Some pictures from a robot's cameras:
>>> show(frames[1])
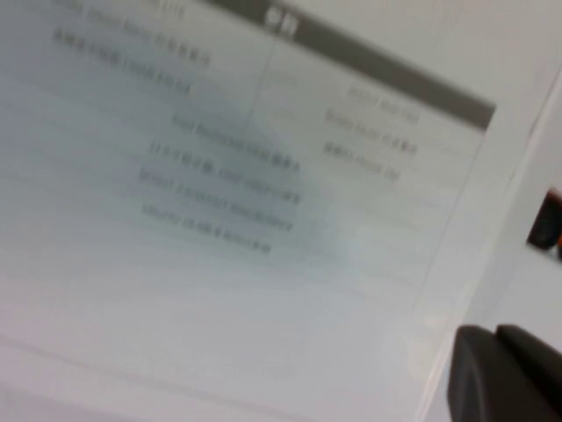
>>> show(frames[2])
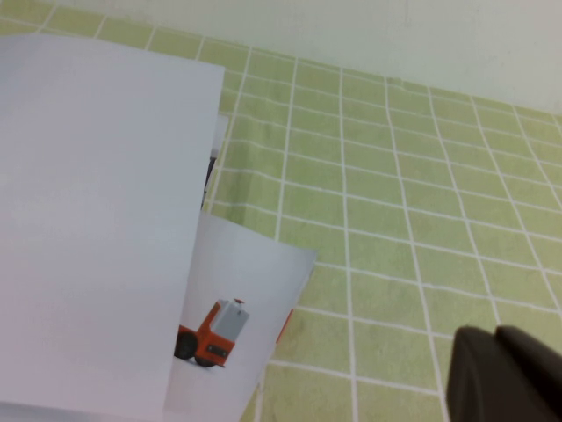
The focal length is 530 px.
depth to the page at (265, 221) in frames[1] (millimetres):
178
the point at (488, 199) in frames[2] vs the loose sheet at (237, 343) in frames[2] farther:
point at (488, 199) in frames[2]
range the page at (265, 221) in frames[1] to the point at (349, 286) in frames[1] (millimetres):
38
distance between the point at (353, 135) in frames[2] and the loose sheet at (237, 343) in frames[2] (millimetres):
241
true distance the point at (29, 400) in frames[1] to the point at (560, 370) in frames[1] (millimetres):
161
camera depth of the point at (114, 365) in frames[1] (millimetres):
181
